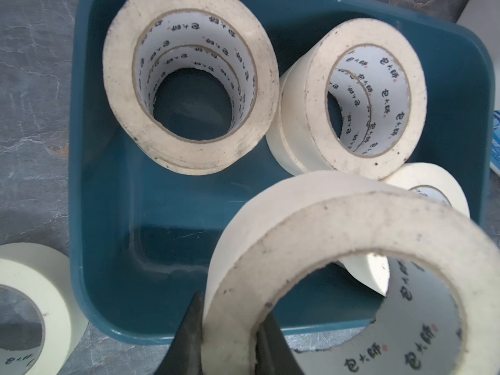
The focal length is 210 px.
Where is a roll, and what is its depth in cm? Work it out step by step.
Location: (164, 37)
Edges: (105, 87), (278, 87)
Size in pixels = 278 - 105 = 173 px
Physical size ≈ 11.3 cm
Distance from the camera = focal length × physical size / size in pixels = 210 × 11.3 / 173 = 13.7 cm
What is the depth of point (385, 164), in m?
0.168
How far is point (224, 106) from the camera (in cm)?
21.4
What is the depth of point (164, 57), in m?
0.169
